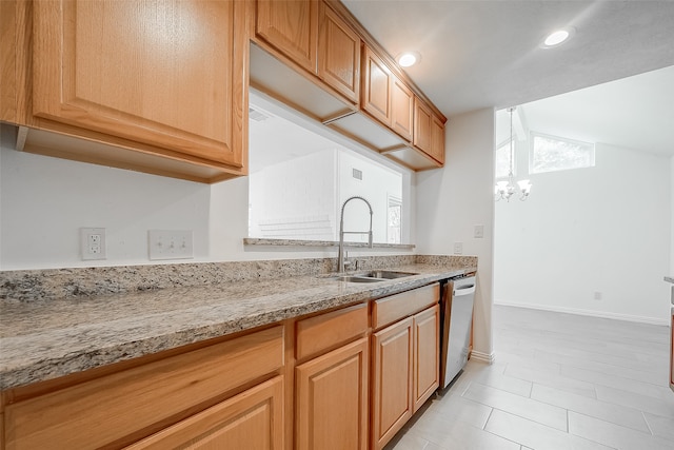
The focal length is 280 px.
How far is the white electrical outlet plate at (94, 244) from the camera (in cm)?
94.6
